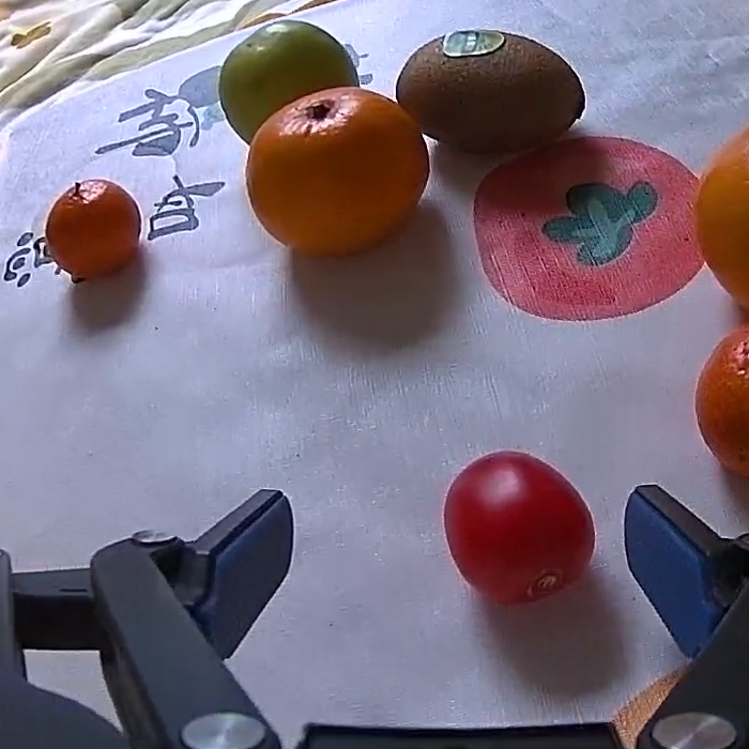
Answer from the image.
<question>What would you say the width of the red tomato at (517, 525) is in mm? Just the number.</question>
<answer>30</answer>
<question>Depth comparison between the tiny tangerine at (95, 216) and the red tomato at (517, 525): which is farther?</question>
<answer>tiny tangerine</answer>
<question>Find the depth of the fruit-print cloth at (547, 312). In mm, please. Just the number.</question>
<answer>225</answer>
